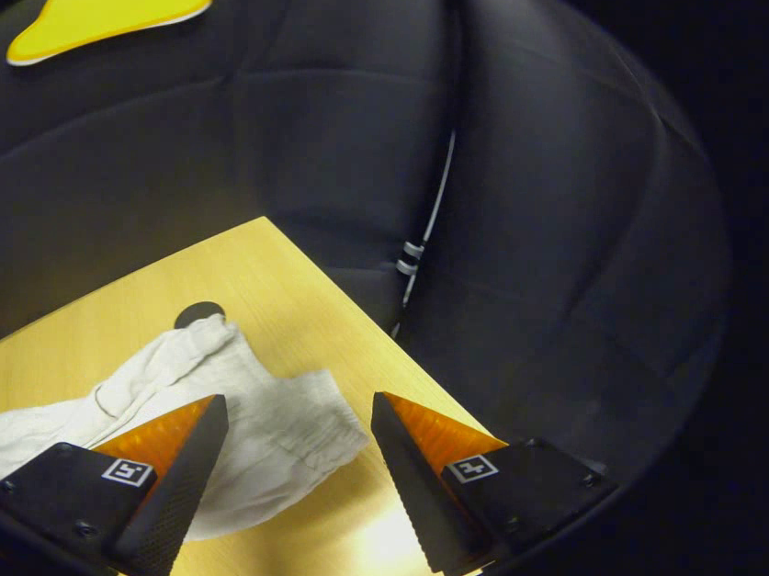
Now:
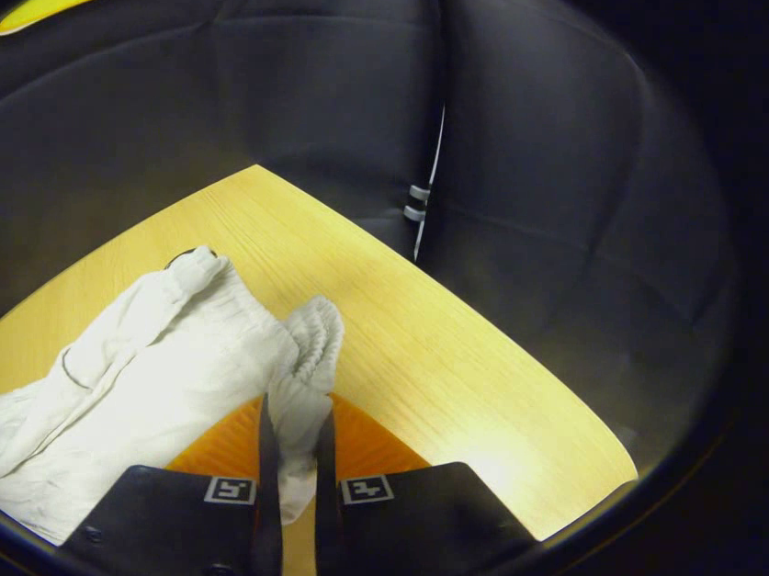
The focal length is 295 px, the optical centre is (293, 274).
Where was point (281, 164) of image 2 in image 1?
[286, 218]
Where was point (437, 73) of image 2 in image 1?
[445, 136]
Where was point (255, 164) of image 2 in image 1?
[262, 217]
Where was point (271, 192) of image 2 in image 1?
[271, 245]
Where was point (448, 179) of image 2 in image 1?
[440, 240]
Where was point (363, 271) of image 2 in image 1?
[345, 339]
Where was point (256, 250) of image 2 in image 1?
[256, 309]
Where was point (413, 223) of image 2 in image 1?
[404, 276]
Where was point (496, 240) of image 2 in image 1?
[477, 300]
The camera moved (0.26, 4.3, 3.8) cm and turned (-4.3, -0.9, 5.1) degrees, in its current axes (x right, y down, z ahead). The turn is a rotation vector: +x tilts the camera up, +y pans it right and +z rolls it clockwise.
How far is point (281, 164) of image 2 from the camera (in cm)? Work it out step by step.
In image 1: (286, 218)
Lens distortion: too large to triangulate
Depth ≈ 36.0 cm
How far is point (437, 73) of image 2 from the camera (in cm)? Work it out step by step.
In image 1: (445, 136)
Lens distortion: too large to triangulate
Depth ≈ 25.6 cm
